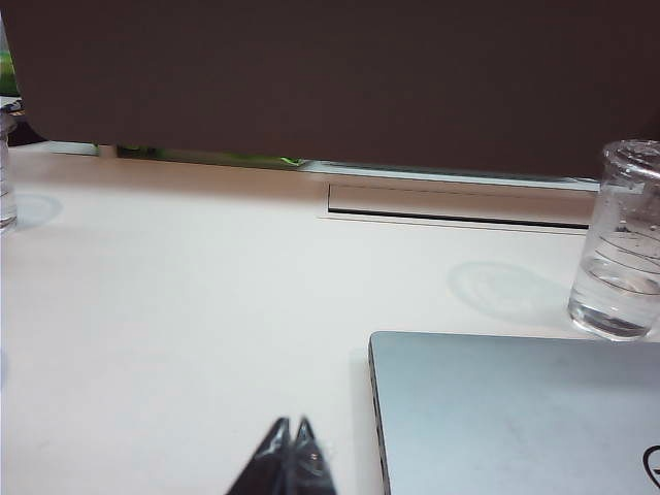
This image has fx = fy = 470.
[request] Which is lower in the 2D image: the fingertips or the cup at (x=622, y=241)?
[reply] the fingertips
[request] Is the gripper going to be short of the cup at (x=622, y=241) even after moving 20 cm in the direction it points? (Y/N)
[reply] Y
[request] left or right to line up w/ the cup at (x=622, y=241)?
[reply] right
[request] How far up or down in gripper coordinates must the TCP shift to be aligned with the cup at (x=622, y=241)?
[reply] down by 8.4 cm
